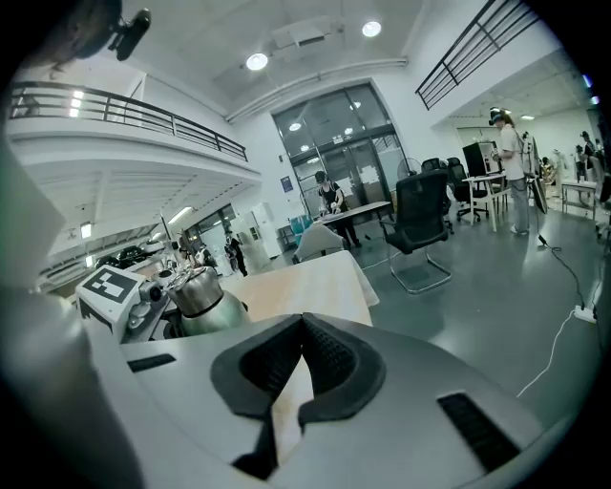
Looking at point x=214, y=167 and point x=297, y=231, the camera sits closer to point x=214, y=167.
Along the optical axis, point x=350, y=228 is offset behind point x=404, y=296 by 1.66 metres.
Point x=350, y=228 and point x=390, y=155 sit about 3.15 metres from each other.
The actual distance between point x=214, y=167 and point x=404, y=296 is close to 3.59 metres.
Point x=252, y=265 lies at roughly 4.42 metres from the camera.
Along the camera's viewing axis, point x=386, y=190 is 3.93 metres out.
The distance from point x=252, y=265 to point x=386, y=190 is 4.79 metres.
